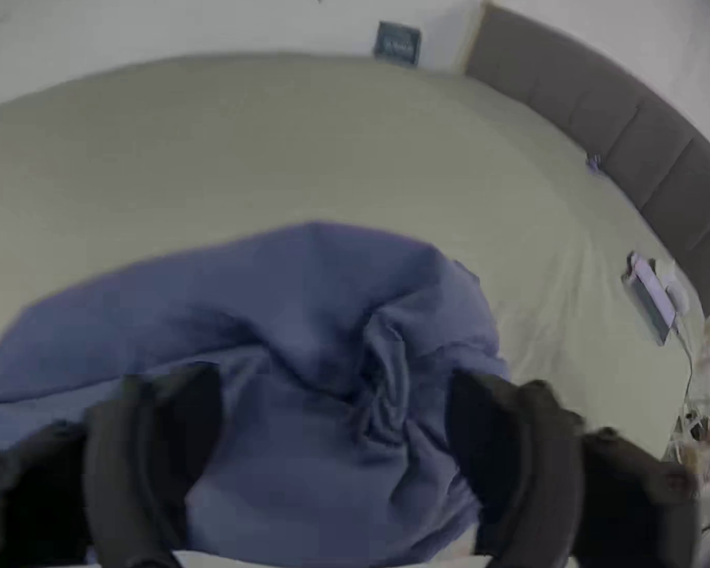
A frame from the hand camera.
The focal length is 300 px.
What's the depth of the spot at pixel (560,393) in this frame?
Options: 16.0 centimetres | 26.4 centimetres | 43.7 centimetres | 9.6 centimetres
26.4 centimetres
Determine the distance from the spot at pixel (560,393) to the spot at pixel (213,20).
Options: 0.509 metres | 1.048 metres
1.048 metres
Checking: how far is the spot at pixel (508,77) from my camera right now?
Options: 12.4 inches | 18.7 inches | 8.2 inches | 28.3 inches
28.3 inches
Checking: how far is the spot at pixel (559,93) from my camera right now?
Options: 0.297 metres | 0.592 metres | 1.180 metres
0.592 metres
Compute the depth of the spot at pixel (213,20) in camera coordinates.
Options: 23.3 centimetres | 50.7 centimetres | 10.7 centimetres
50.7 centimetres
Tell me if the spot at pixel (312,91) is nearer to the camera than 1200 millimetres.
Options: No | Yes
Yes
